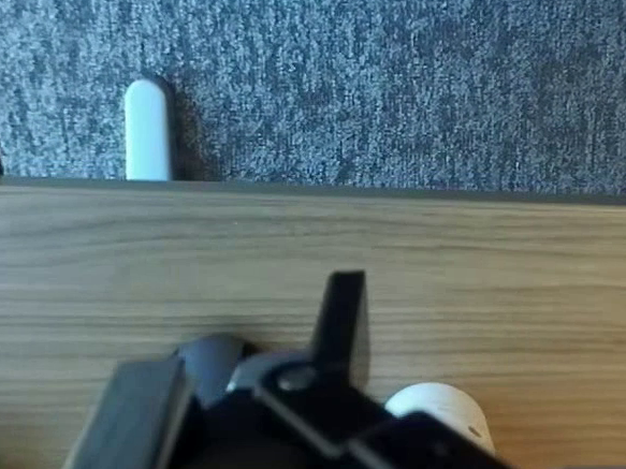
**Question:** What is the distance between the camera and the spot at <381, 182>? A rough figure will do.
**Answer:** ~118 centimeters

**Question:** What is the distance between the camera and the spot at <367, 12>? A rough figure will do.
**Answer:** ~111 centimeters

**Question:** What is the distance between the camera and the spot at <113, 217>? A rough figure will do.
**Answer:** ~42 centimeters

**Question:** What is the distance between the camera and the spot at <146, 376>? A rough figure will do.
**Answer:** ~12 centimeters

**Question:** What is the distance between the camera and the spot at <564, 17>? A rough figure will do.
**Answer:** ~106 centimeters

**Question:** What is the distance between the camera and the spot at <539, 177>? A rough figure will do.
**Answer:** ~113 centimeters

